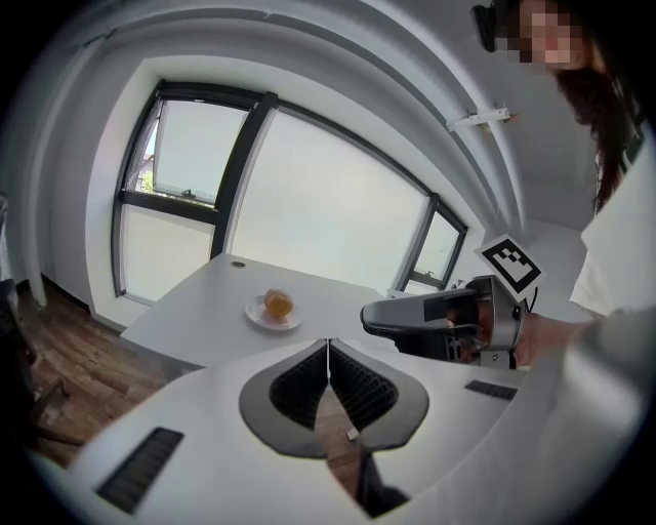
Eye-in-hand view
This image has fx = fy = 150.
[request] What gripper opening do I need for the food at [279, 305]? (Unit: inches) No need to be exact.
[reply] 3 in
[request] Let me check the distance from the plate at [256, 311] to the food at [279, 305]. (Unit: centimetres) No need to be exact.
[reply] 7 cm
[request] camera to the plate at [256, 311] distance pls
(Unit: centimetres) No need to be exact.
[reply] 35 cm
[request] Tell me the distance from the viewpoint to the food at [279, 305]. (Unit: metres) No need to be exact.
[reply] 0.35 m
